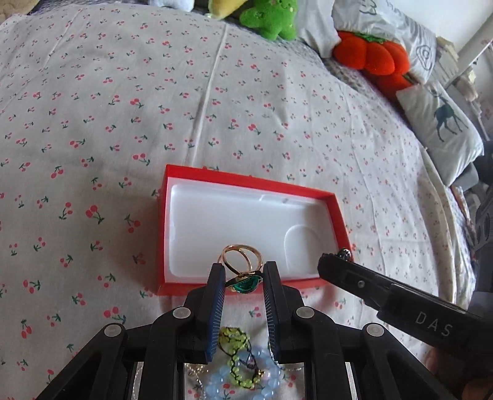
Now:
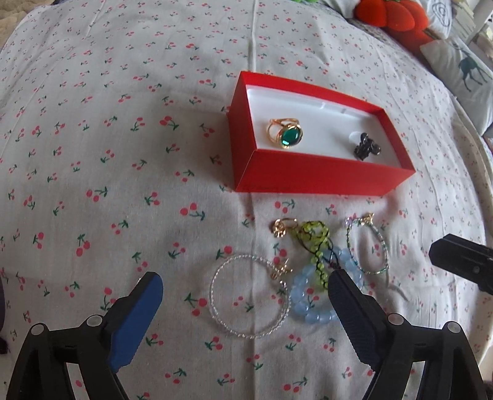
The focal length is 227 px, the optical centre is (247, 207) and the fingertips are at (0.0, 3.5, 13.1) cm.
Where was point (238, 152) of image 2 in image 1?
[158, 260]
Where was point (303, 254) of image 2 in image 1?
[221, 354]
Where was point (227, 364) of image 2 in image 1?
out of view
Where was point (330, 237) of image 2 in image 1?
[251, 338]
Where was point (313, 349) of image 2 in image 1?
out of view
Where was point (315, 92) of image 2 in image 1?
[254, 183]
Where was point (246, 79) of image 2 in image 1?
[172, 173]
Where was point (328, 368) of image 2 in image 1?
out of view
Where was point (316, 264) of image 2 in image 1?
[231, 367]
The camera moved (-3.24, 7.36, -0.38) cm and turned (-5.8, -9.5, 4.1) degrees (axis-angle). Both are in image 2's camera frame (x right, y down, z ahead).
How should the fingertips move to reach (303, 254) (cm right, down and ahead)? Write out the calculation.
In image 1: (221, 354)
Lens distortion: too large to triangulate
Depth ≈ 18.2 cm
Right of the camera ≈ 4.7 cm
Down from the camera ≈ 3.9 cm
From the fingertips = (right, down, depth) − fingertips = (4.7, 3.9, 18.2) − (0.0, 3.5, 13.1) = (4.7, 0.4, 5.1) cm
Would closing now pinch that exact spot? no
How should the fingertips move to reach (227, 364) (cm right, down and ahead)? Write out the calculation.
In image 1: out of view, so can't triangulate
Depth ≈ 12.9 cm
Right of the camera ≈ -1.3 cm
Down from the camera ≈ 10.9 cm
From the fingertips = (right, down, depth) − fingertips = (-1.3, 10.9, 12.9) − (0.0, 3.5, 13.1) = (-1.3, 7.4, -0.2) cm
Would closing now pinch that exact spot? no
